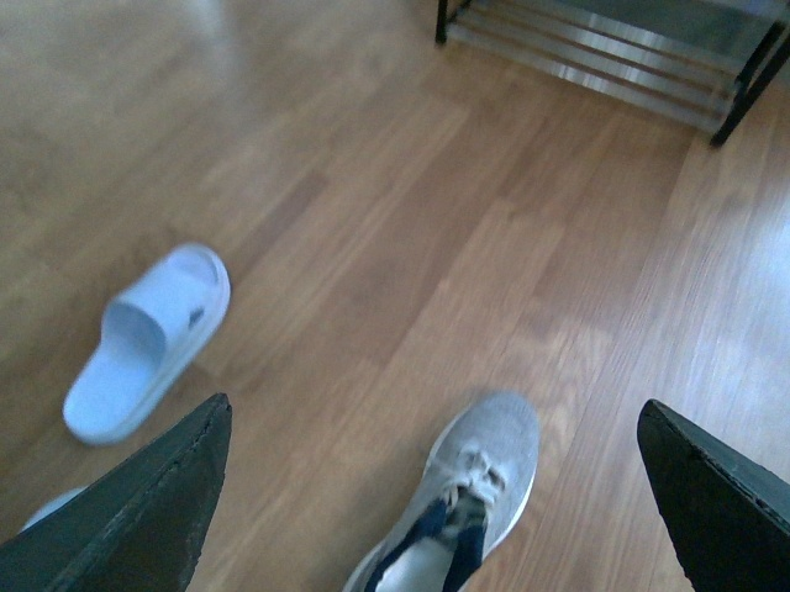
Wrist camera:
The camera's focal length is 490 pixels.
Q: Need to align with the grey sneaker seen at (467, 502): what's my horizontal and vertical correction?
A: right 4.9 cm, down 26.9 cm
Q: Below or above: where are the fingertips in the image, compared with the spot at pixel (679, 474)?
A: above
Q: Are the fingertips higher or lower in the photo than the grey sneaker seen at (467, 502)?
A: higher
